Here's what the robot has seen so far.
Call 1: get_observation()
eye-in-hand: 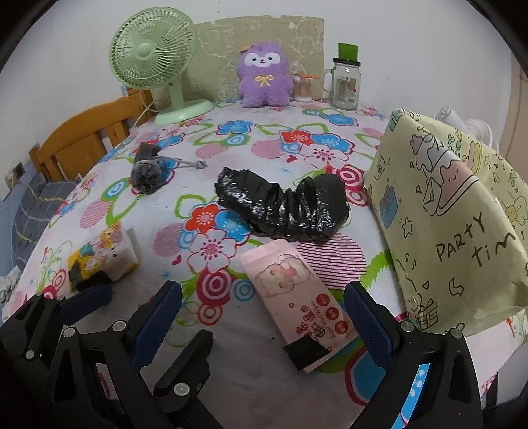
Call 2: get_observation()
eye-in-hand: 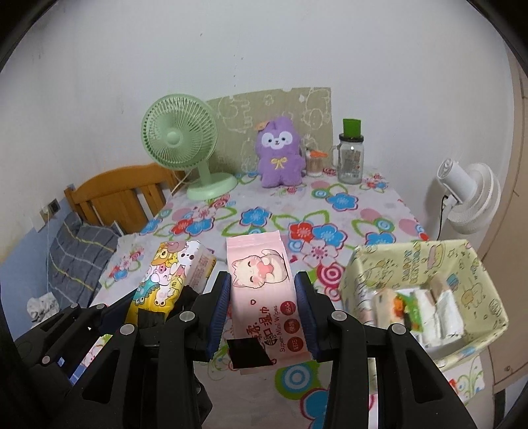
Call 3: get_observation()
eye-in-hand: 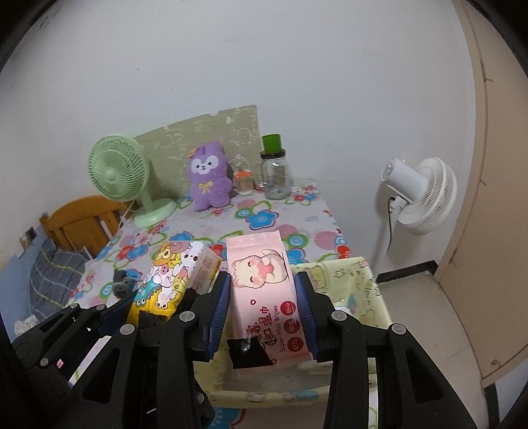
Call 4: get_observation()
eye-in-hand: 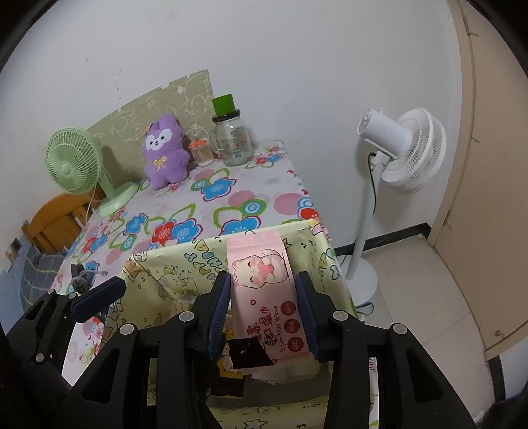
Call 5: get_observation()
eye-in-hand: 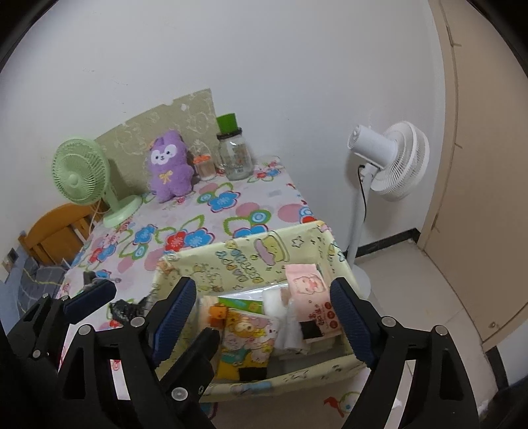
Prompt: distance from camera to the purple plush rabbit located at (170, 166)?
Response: 53.6 centimetres

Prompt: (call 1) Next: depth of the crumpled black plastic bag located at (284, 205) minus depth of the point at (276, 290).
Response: 2.5 centimetres

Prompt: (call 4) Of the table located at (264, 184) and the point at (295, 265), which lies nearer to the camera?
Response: the point at (295, 265)

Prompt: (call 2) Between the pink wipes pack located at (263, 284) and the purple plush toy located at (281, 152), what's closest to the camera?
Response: the pink wipes pack

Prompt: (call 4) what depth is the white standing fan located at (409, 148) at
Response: 43.0 centimetres

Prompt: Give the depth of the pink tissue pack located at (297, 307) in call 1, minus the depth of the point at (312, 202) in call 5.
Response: -72.0 centimetres

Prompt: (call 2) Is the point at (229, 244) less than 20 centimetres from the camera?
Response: yes

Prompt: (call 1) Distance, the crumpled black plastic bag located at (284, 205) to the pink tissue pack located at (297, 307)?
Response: 7.3 centimetres

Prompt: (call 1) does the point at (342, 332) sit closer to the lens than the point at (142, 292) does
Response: yes

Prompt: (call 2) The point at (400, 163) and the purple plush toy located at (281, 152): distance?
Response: 46.8 centimetres

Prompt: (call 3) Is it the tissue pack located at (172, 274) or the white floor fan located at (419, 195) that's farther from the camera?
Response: the white floor fan

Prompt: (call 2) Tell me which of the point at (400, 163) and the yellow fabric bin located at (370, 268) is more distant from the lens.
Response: the point at (400, 163)

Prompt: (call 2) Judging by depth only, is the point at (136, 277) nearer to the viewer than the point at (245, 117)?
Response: yes

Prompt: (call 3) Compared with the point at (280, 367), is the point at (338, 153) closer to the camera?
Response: no

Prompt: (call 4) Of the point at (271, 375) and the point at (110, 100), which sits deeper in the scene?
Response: the point at (110, 100)

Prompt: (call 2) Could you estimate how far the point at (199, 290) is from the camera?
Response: 12.6 centimetres

